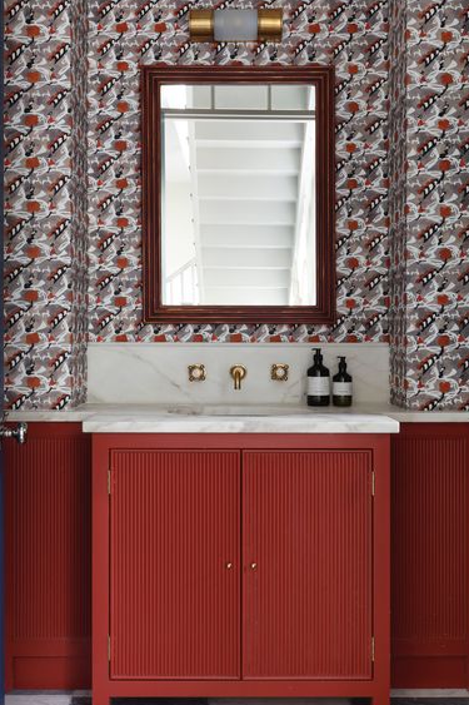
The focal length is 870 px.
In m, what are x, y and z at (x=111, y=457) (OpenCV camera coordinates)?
(-0.37, 0.32, 2.62)

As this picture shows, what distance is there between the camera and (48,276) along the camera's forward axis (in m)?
2.96

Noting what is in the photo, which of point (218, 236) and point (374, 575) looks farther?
point (218, 236)

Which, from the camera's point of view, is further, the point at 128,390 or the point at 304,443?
the point at 128,390

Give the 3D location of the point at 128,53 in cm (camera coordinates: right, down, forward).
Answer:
(-40, -111, 327)

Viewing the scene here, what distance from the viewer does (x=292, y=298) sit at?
326 cm

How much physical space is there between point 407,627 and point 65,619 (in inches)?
45.9

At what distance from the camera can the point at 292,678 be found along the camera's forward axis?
103 inches

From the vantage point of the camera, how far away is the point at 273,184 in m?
3.23

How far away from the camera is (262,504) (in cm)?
262

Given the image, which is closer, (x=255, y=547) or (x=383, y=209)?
(x=255, y=547)

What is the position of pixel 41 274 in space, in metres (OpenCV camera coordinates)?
(-0.65, -0.26, 2.96)

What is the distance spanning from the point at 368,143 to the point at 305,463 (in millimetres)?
1317

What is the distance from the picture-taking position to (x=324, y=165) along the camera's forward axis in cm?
324

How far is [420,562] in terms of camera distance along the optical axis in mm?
2936

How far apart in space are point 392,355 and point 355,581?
0.95 meters

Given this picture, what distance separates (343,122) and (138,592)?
1.85m

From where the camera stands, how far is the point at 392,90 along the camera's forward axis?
126 inches

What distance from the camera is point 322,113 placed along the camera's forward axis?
10.6 feet

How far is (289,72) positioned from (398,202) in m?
0.64

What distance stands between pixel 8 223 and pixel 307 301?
111 cm
